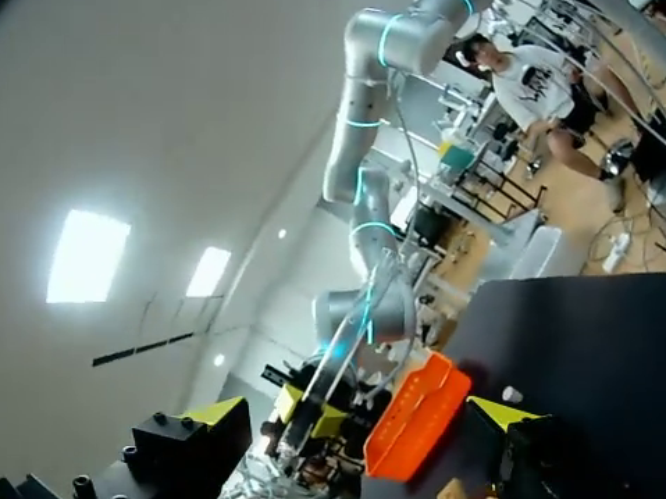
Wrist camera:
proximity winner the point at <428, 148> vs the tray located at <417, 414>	The tray located at <417, 414>
